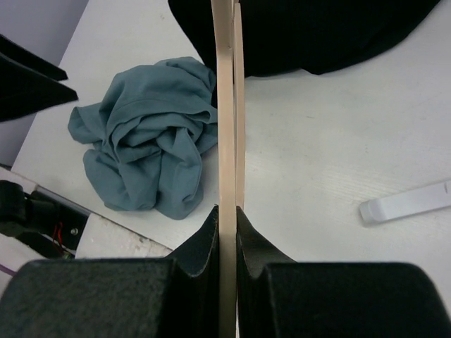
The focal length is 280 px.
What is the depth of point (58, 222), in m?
0.57
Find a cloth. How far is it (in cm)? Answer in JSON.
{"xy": [151, 128], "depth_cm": 41.4}
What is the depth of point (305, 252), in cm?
38.9
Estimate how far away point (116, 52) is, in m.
0.67
